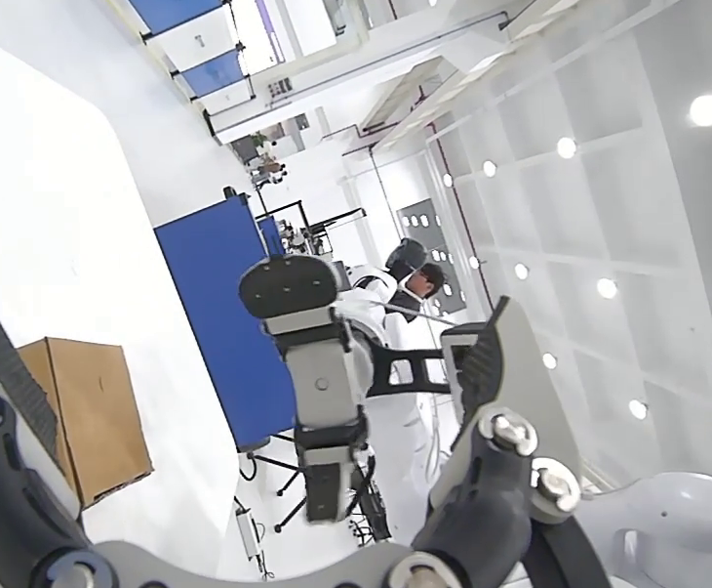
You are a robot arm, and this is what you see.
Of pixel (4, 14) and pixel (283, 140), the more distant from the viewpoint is pixel (283, 140).
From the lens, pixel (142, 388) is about 0.46 m away.
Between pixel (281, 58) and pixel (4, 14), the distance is 5.25 m.
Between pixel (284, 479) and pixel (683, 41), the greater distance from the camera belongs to pixel (683, 41).
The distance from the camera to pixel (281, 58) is 6.57 m.
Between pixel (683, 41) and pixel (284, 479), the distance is 5.35 m.
